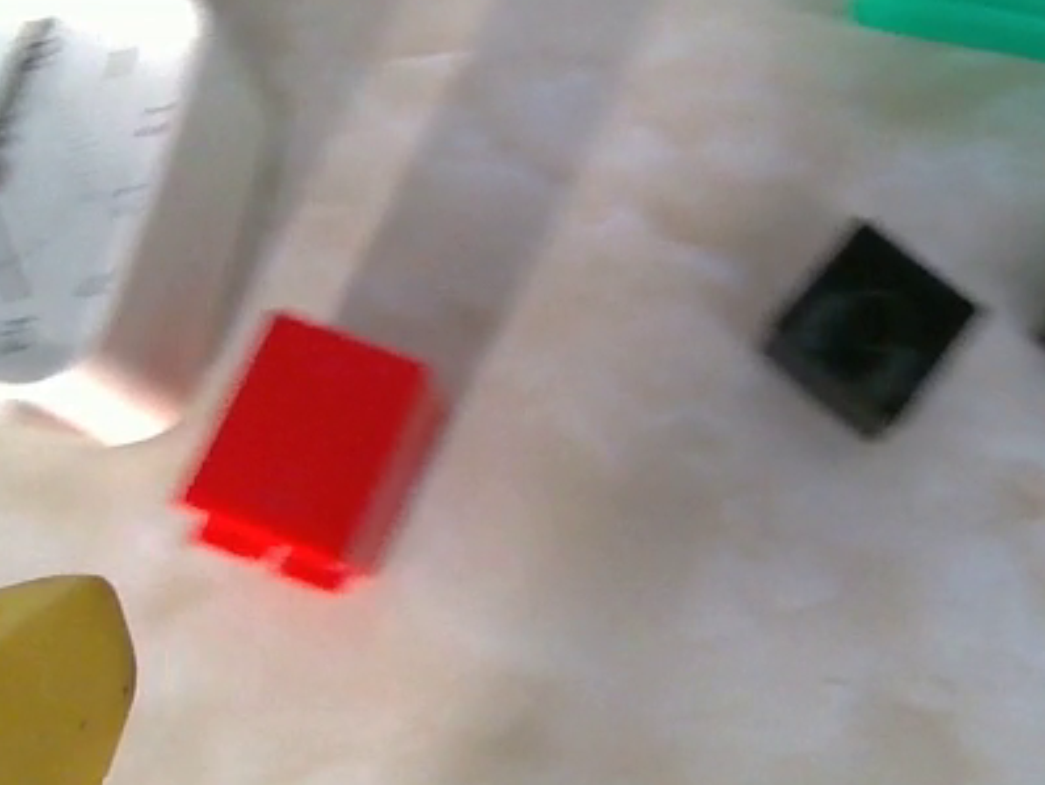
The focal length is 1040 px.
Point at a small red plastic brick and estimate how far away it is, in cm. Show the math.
Position in the image: (300, 487)
Opposite edges: (268, 563), (359, 342)
Apparent span = sqrt((359 - 268)**2 + (563 - 342)**2) = 239 px
True span ~ 4.2 cm
Depth = focal length * true span / apparent span = 1040 * 4.2 / 239 = 18.3 cm
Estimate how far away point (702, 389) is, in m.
0.22
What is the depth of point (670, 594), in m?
0.20
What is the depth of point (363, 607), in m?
0.20
